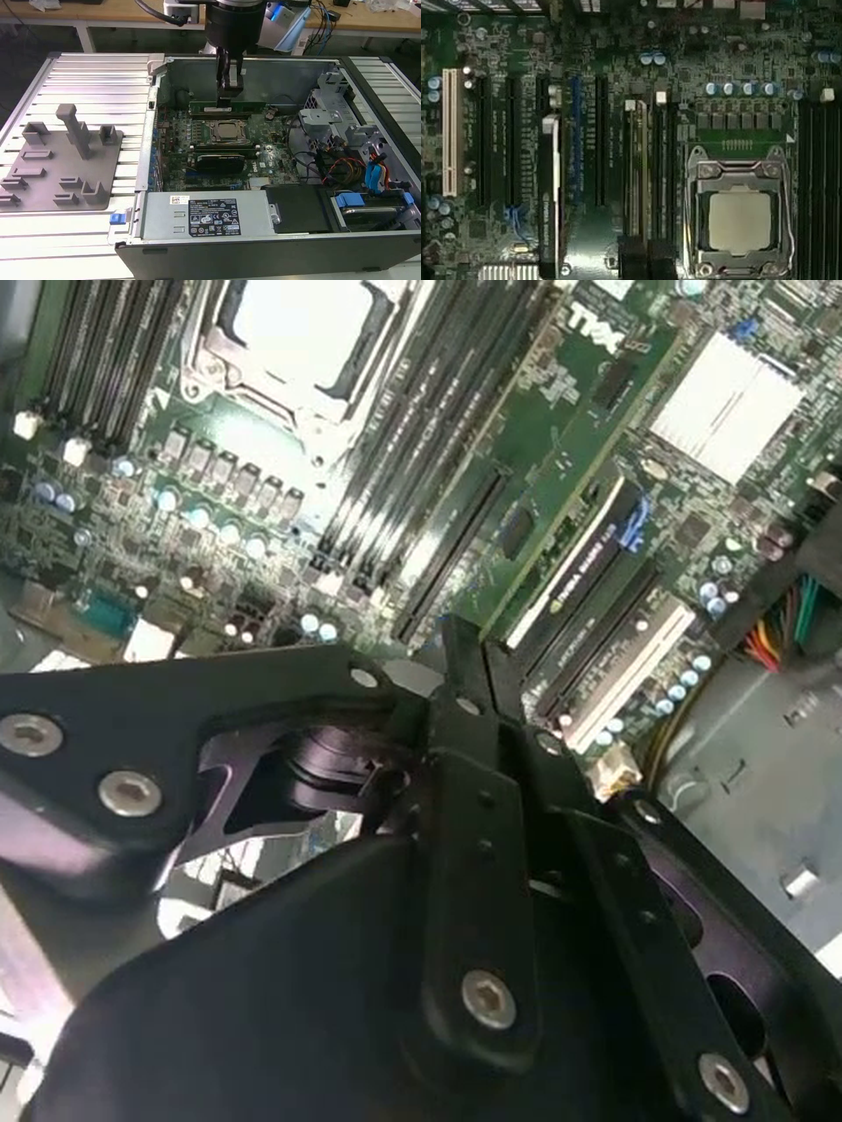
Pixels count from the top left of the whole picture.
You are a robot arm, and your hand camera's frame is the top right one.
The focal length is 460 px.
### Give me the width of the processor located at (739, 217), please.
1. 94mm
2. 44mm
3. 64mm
2

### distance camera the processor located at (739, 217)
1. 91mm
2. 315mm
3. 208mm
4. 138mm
2

